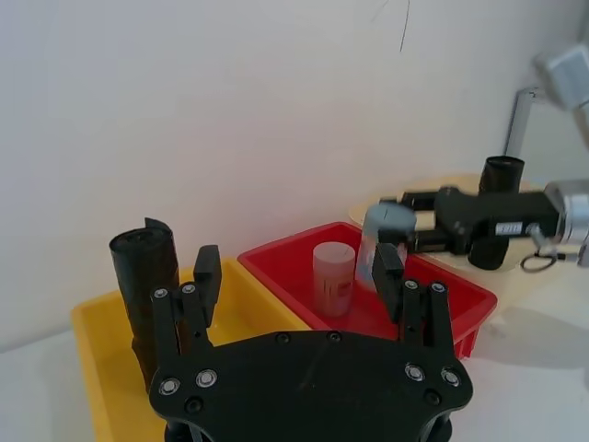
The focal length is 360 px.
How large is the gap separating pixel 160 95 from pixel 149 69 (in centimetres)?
2.9

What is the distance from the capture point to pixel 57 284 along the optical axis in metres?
0.422

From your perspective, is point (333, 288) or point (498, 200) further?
point (333, 288)

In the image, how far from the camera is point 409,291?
147 mm

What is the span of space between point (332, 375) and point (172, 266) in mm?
223

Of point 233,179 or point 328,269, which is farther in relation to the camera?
point 233,179

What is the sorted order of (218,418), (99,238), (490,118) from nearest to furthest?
1. (218,418)
2. (99,238)
3. (490,118)

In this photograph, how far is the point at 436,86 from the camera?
0.679 m

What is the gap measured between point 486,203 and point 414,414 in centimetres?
27.0

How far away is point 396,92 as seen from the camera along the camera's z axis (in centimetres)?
62.8

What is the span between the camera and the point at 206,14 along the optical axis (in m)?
0.419

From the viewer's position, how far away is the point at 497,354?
38.6 cm

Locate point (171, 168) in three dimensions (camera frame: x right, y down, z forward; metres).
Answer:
(-0.154, -0.070, 0.453)

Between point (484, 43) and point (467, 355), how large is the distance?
2.085 feet

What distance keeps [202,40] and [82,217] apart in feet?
0.818

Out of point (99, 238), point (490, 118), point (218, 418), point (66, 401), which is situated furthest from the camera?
point (490, 118)

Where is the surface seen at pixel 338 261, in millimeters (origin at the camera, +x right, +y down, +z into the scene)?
(49, 40, 411)

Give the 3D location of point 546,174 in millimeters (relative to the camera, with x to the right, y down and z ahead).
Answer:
(591, -119, 845)

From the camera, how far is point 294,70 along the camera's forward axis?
50.6cm

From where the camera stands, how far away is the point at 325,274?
1.369 ft

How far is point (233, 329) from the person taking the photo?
1.406 feet

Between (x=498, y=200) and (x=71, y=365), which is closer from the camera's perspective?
(x=498, y=200)

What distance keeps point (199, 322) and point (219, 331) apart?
309mm
